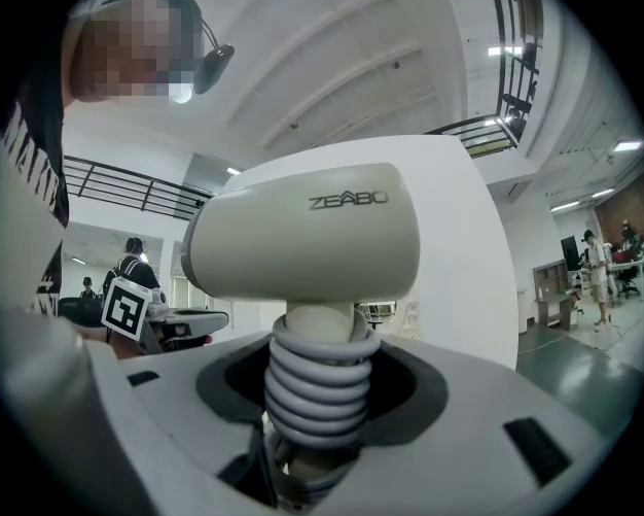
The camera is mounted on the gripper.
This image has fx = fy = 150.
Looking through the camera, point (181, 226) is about 2.7 m away.
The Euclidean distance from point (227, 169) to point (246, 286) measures 5.8 m.
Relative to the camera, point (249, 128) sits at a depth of 3.7 m.
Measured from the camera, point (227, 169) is 4.1 m away.
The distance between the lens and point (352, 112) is 3.5 m.
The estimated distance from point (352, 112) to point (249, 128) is 3.2 m.
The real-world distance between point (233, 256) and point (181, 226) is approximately 4.0 m.
